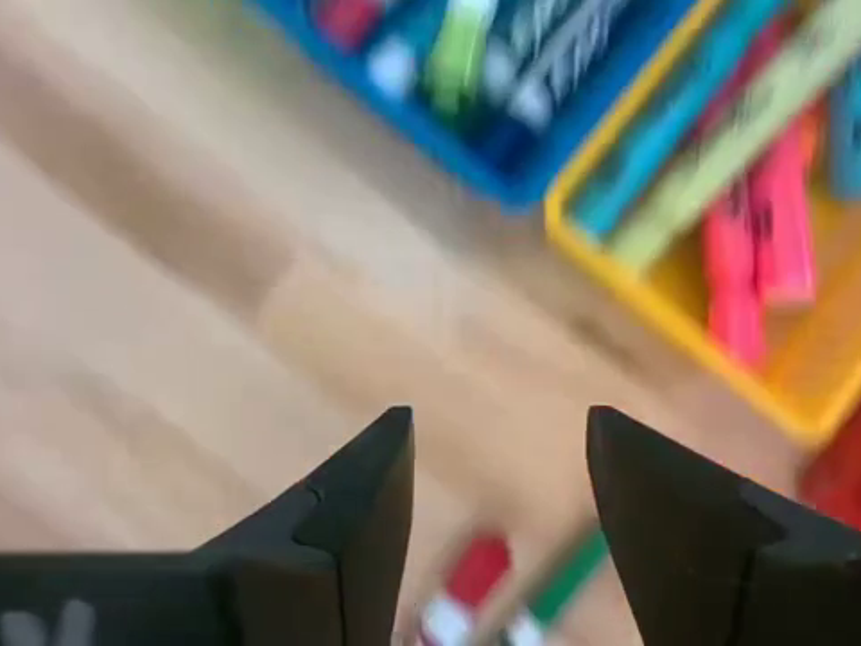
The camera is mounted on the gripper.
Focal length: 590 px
(1) Checking alignment with the green marker at column 537, row 618: does the arm go left or right?
Solution: right
(2) As seen by the hand camera, should the hand move up or down to line up on the green marker at column 537, row 618?
Solution: down
(3) how far do I still have to push forward to be even with the red-capped marker at column 481, row 571
I need it in centimetres.
Solution: 7.0 cm
(4) How far forward of the tool tip is the green marker at column 537, row 618, along the tool axis? I need it in centimetres.
Solution: 7.0 cm
